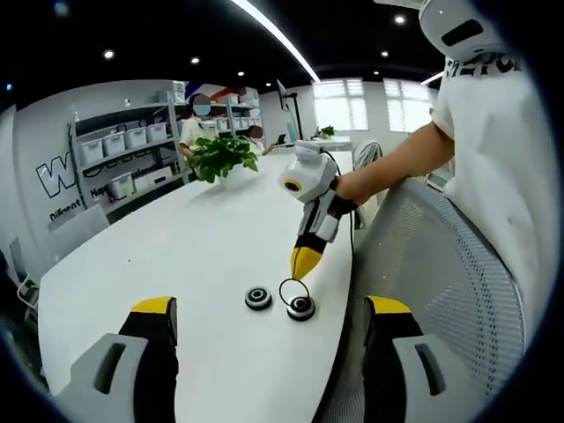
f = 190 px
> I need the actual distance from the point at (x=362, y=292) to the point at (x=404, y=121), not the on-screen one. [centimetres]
The distance is about 605 centimetres.
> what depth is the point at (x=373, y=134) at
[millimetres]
I'd say 4701 millimetres.
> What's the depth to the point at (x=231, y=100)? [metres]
About 3.29 metres from the camera.
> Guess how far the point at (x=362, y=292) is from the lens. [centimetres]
Close to 27 centimetres.
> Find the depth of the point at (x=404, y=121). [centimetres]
I'd estimate 412 centimetres.
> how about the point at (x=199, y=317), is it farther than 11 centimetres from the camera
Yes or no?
Yes.
